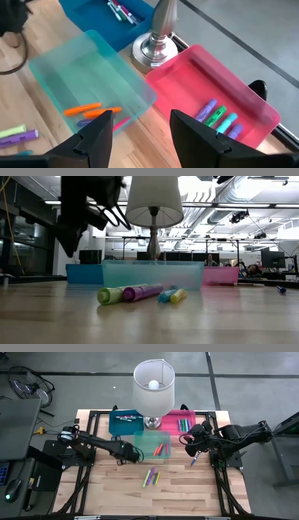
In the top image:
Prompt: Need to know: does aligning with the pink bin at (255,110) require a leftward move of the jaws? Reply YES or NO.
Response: NO

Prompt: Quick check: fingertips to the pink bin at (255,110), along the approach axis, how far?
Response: around 0.277 metres

